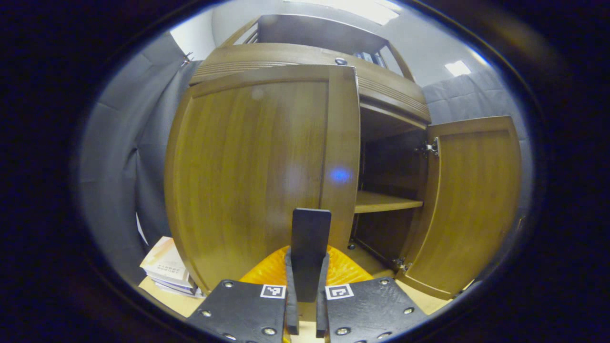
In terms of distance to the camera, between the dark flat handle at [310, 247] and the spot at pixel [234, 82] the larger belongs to the spot at pixel [234, 82].
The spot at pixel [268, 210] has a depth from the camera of 162 millimetres.
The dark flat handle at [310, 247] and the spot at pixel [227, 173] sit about 131 millimetres from each other.
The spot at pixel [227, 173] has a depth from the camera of 166 millimetres.
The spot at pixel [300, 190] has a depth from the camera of 159 millimetres.
